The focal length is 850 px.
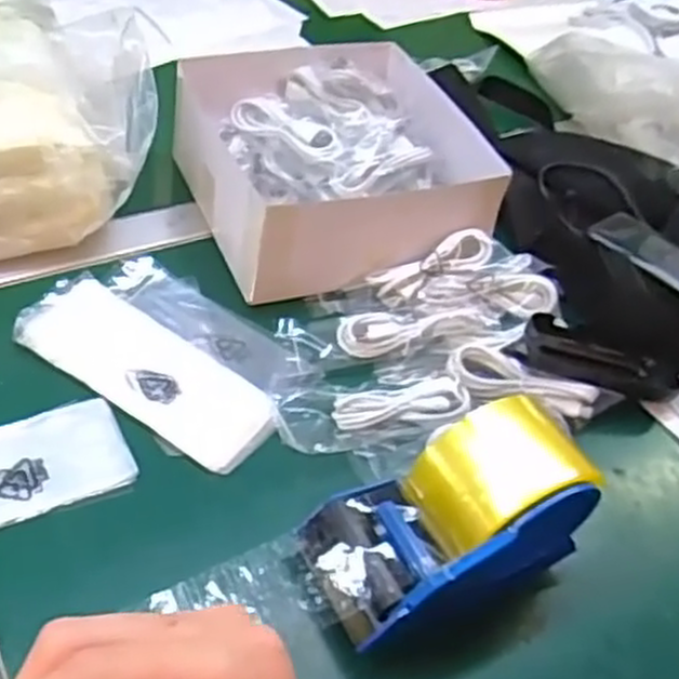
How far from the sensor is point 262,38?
926 mm

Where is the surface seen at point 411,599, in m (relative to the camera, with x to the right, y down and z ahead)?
(0.035, 0.131, 0.441)

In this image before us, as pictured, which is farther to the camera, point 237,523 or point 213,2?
point 213,2

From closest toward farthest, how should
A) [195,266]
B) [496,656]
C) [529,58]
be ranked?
[496,656], [195,266], [529,58]

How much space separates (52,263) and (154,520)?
0.246 m

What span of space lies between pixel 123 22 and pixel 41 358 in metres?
0.254

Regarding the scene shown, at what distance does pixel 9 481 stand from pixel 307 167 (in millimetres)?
337

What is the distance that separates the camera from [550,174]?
0.751 metres

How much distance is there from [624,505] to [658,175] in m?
0.351

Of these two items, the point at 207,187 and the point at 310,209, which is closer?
the point at 310,209

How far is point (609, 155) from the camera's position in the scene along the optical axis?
81.2 centimetres

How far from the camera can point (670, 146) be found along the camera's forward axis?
87.1 cm

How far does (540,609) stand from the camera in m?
0.511

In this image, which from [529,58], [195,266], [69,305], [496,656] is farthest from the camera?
[529,58]

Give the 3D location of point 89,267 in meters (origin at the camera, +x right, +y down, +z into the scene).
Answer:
(-0.185, -0.053, 0.615)

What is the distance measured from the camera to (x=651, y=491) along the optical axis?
58.7 centimetres

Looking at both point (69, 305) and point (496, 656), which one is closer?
point (496, 656)

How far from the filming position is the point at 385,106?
770 mm

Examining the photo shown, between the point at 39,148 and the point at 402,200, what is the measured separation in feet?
0.861

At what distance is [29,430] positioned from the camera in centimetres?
51.7

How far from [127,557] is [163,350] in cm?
15.0

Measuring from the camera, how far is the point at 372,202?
0.626 meters

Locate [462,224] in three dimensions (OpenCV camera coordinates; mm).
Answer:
(91, -87, 659)
